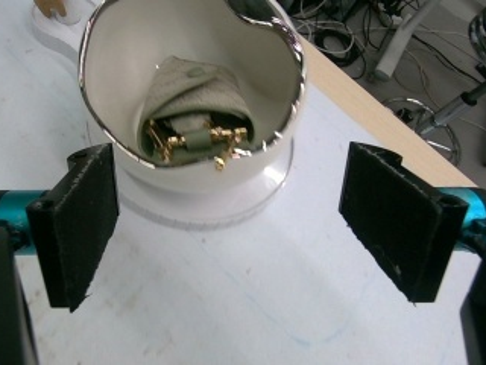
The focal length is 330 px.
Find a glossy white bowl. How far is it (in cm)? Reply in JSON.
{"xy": [140, 31], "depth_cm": 21.6}
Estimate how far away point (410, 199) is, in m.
0.081
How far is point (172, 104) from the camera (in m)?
0.207
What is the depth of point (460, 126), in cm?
140.6
